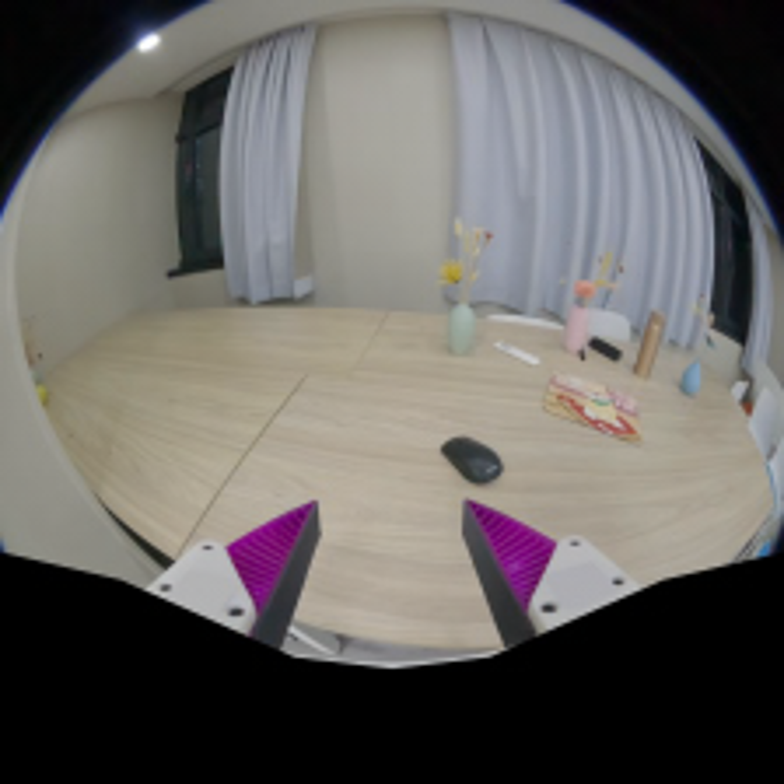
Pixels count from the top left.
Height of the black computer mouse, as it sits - 31 mm
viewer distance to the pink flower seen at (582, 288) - 685 mm
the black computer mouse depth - 435 mm
